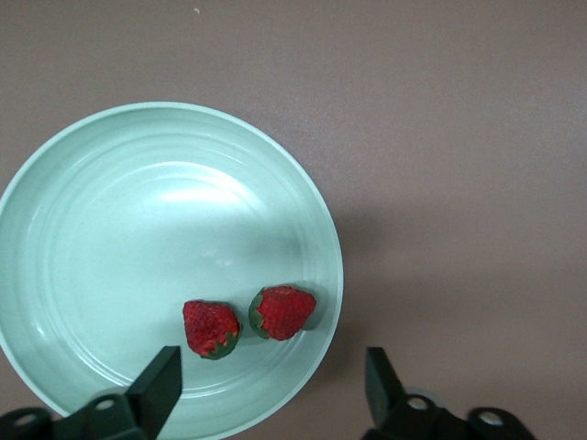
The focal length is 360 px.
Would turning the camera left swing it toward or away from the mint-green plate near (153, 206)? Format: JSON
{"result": "toward"}
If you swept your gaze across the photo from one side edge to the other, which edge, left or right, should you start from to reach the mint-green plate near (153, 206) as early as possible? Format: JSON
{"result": "left"}
